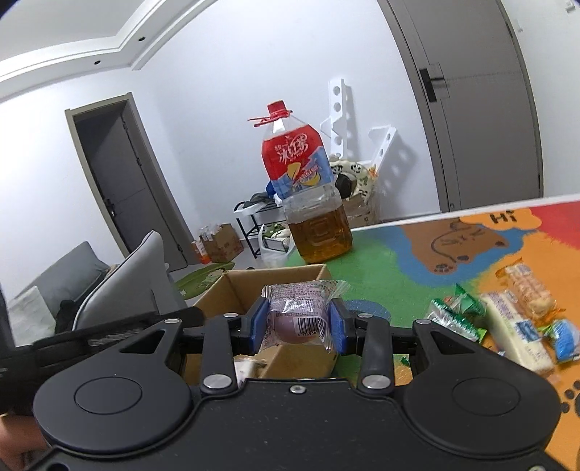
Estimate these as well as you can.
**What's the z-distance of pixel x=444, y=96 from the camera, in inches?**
53.7 in.

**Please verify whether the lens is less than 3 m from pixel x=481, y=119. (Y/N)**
Y.

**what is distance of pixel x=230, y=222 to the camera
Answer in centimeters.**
260.8 cm.

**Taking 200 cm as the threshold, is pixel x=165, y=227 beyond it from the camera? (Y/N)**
Y.

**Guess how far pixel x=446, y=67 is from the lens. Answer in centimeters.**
125.9 cm.

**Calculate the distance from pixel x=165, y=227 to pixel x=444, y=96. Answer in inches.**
110.7 in.

